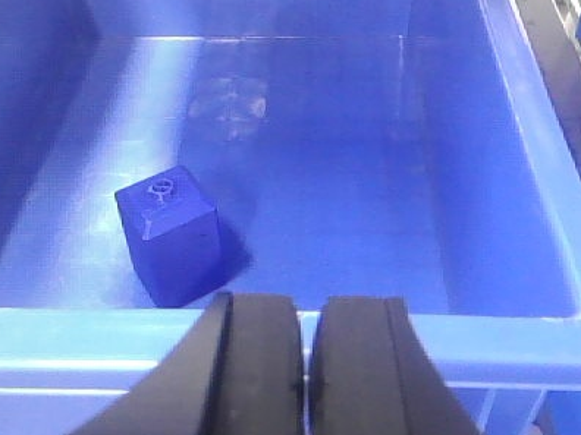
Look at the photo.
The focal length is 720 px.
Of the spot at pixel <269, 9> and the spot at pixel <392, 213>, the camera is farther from the spot at pixel <269, 9>.
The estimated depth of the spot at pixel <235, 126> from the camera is 567 millimeters.
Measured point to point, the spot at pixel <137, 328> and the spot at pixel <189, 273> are 202 millimeters apart.
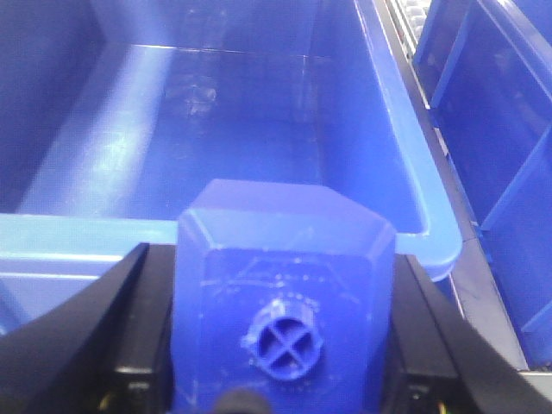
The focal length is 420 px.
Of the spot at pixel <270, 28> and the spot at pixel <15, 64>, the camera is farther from the spot at pixel <270, 28>.
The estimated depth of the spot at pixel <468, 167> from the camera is 437 millimeters.
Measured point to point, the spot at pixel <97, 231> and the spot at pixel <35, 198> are 259 millimeters apart.
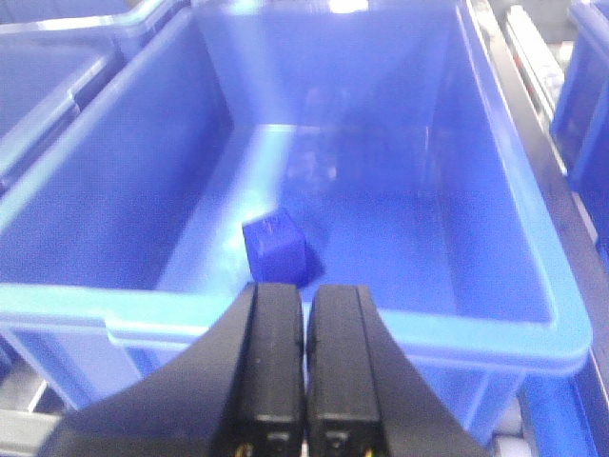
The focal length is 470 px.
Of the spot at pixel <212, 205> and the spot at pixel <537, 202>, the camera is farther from the spot at pixel <212, 205>.
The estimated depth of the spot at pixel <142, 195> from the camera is 471 millimeters.
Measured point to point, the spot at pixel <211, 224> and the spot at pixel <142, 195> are 91 millimeters apart.
